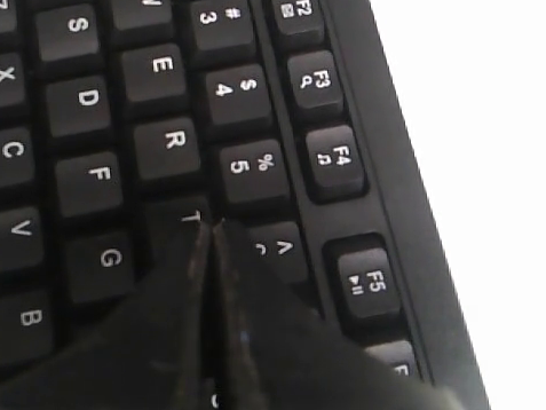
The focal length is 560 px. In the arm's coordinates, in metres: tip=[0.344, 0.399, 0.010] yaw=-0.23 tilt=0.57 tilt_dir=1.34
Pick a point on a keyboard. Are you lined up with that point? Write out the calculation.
Keyboard: pixel (108, 65)
Going straight down, the gripper lands at: (209, 291)
Gap right in the picture: about -0.026 m
Gap up in the picture: about 0.054 m
Picture right, in the arm's axes = (cos(yaw), sin(yaw)) = (cos(-0.23), sin(-0.23)) = (0.974, -0.228)
Picture up, in the arm's axes = (-sin(yaw), cos(yaw)) = (0.228, 0.974)
Move = gap right * picture right + gap up * picture up = -0.026 * (0.974, -0.228) + 0.054 * (0.228, 0.974) = (-0.013, 0.059) m
Goal = tip + move = (0.344, 0.399) + (-0.013, 0.059) = (0.331, 0.458) m
Length of the move = sqrt((-0.013)^2 + 0.059^2) = 0.060 m
Lined up (within 0.02 m)? 0.060 >= 0.02, so no
